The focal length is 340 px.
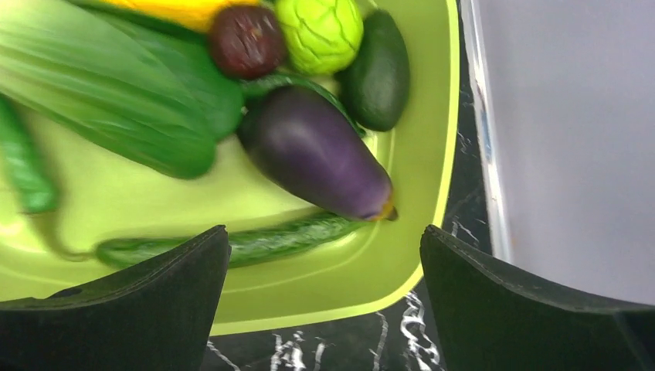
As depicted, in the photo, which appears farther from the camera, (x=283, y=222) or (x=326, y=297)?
(x=283, y=222)

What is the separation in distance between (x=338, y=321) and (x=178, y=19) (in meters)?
0.29

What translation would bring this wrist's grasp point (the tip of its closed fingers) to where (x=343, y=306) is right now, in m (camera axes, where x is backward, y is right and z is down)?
(-0.094, 0.013, 0.066)

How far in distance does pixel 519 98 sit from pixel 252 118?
30.3 cm

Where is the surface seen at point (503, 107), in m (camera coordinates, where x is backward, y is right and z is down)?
(-0.388, 0.204, -0.095)

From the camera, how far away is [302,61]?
24.3 centimetres

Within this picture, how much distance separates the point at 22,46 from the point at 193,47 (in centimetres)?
8.8

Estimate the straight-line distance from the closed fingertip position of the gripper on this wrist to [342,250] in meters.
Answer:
0.16

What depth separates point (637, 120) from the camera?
27.6cm

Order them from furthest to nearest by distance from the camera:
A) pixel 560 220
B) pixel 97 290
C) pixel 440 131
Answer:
pixel 560 220, pixel 440 131, pixel 97 290

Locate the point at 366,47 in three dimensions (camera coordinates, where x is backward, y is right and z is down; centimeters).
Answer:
(-25.7, 3.0, -10.9)

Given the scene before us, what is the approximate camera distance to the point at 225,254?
5.65 inches

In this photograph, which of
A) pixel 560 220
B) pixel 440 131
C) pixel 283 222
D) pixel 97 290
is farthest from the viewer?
pixel 560 220

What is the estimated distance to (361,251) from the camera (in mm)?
309

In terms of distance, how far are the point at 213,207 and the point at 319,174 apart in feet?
0.34

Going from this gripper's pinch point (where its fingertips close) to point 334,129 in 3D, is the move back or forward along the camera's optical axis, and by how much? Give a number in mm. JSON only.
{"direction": "forward", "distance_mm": 82}

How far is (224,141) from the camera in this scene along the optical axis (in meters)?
0.28

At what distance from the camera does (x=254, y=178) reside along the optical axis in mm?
286

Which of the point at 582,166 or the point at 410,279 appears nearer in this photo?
the point at 410,279

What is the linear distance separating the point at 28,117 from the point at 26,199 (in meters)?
0.06

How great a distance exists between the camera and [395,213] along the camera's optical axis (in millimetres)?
293

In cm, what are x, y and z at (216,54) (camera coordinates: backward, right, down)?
(-21.6, -7.2, -8.7)

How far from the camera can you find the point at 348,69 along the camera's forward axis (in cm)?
26.2

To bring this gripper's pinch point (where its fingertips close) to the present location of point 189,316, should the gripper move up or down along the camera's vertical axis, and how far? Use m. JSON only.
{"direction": "down", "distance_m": 0.022}

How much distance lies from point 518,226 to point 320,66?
12.40 inches

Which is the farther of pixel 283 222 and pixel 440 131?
pixel 283 222

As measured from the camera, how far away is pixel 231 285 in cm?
26.0
